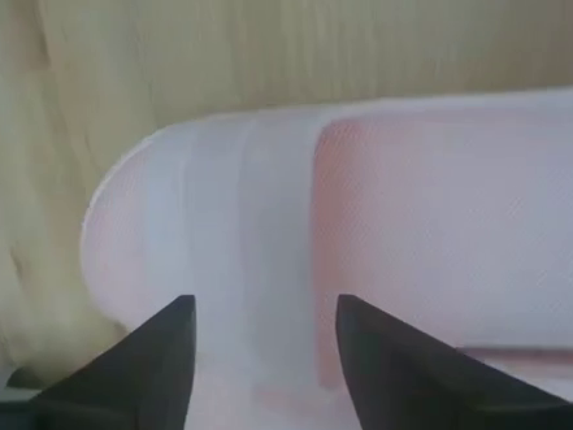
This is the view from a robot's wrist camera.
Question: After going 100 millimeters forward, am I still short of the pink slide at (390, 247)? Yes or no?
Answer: no

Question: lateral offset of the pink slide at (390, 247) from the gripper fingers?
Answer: right by 48 millimeters

